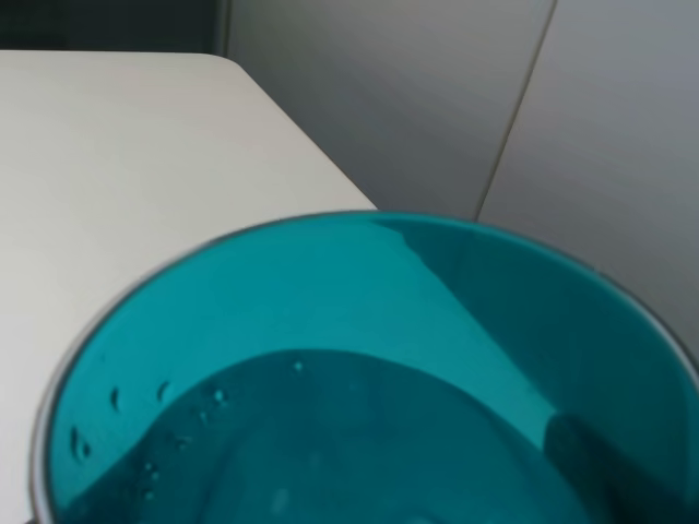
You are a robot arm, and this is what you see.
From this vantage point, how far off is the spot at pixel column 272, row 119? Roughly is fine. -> The depth at the spot at pixel column 272, row 119 is 492 mm.
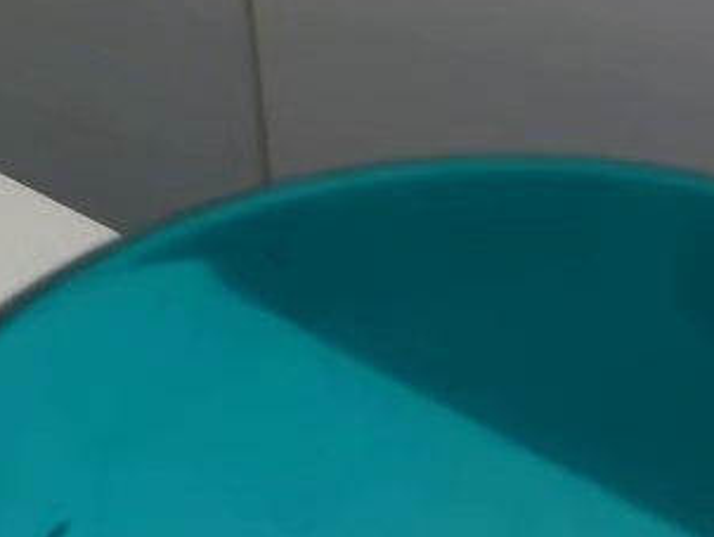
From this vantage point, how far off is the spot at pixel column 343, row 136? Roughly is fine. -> The depth at the spot at pixel column 343, row 136 is 467 mm.
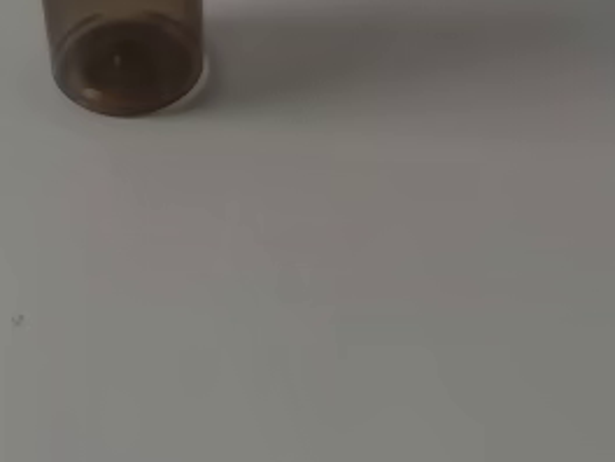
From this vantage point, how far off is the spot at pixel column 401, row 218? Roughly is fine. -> The depth at the spot at pixel column 401, row 218 is 520 mm.
